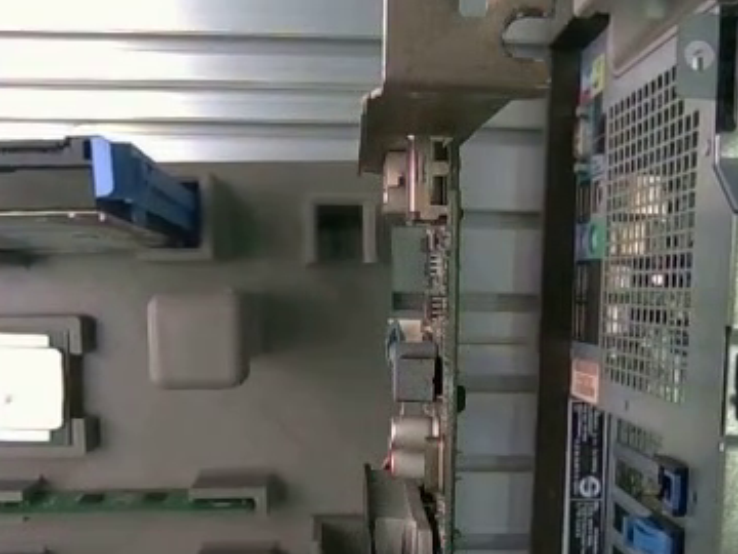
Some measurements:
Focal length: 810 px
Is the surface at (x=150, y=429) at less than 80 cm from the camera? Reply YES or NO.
YES
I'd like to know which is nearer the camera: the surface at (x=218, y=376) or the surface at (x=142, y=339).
the surface at (x=218, y=376)
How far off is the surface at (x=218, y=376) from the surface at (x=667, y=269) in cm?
approx. 15.3 cm
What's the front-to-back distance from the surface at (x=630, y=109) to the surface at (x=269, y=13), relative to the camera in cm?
approx. 7.9 cm
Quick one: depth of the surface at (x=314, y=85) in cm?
approx. 39.3 cm
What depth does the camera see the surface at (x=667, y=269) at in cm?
approx. 27.3 cm
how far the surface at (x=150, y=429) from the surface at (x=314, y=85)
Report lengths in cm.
approx. 18.1 cm
